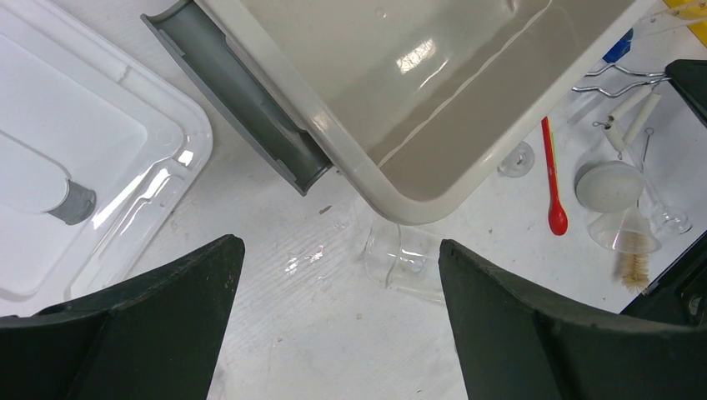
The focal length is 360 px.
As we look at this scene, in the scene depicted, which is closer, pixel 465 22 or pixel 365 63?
pixel 365 63

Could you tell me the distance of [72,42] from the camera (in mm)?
243

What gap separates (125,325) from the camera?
0.074 m

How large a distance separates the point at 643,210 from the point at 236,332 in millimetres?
512

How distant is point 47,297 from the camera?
25.7 centimetres

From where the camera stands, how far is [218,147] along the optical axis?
0.938ft

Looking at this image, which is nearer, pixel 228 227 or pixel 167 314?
pixel 167 314

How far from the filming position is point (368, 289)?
34.7 centimetres

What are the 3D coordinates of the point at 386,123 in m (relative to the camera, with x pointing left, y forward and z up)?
(-0.031, 0.326, 0.073)

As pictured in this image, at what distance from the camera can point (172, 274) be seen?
9.9cm

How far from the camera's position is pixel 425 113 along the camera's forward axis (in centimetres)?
32.4

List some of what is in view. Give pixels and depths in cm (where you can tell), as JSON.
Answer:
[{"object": "green-and-red spatula", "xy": [551, 179], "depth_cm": 40.3}, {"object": "beige tub", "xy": [350, 158], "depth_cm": 16.5}, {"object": "brown-bristled wire brush", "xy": [636, 267]}, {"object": "white lid", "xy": [84, 142], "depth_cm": 25.3}, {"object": "clear glass beaker", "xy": [398, 260]}]

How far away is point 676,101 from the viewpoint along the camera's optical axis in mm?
458

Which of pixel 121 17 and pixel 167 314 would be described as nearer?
pixel 167 314

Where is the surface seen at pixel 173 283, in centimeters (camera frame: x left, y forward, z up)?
(4.6, 9.3, -2.1)

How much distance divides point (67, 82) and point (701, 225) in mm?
750

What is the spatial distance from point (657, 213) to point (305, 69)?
493 millimetres

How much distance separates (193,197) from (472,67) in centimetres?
27.1
